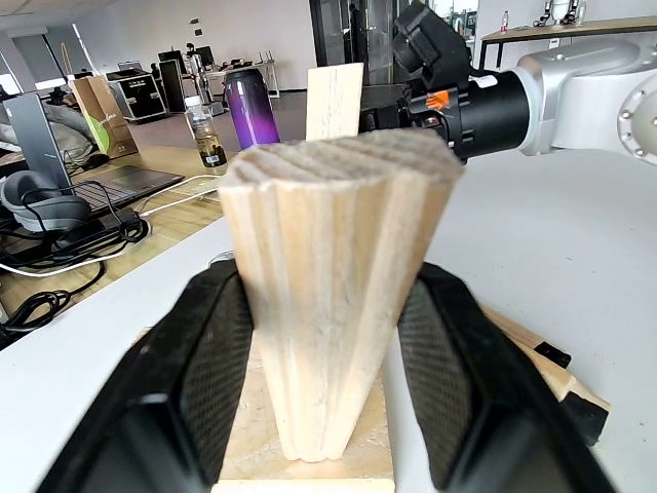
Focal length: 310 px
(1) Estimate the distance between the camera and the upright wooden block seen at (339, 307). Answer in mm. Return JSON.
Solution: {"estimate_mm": 77}
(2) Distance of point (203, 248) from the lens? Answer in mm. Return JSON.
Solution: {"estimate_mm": 483}
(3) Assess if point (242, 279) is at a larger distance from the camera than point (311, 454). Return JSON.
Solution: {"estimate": false}
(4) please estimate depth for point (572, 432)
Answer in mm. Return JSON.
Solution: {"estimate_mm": 46}
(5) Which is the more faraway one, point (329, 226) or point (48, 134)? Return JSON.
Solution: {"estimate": "point (48, 134)"}
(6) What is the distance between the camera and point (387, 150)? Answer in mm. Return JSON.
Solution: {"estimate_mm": 66}
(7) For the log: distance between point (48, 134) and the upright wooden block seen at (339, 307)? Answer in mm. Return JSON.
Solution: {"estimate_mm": 777}
